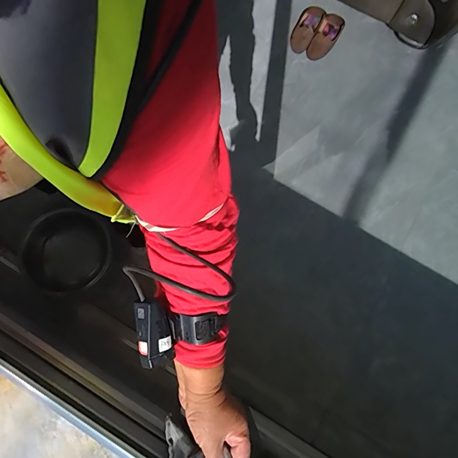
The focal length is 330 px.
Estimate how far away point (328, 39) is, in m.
1.385
